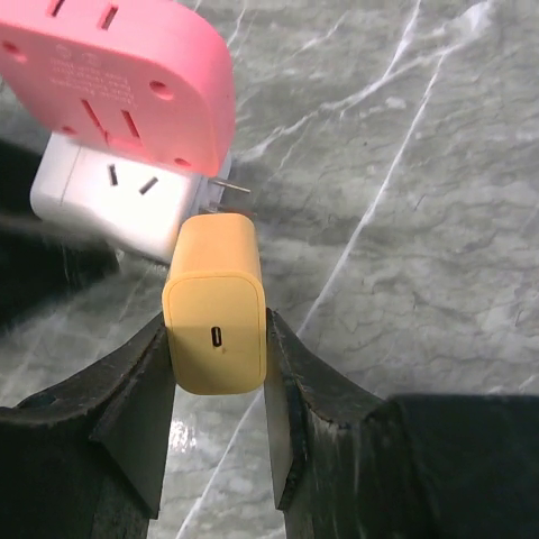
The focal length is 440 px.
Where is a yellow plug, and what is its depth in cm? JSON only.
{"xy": [212, 294], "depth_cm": 11.7}
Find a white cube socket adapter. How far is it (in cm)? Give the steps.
Location: (133, 204)
Edge pixels: (38, 170), (185, 219)
Apparent size = √((185 - 38)² + (219 - 170)²) = 155 px
True size ≈ 5.7 cm
Distance = focal length · true size / apparent size = 440 · 5.7 / 155 = 16.2 cm
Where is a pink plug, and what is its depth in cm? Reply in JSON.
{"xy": [130, 78], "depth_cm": 10.5}
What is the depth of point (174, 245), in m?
0.153
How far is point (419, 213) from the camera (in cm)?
19.7
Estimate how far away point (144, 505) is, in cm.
10.1
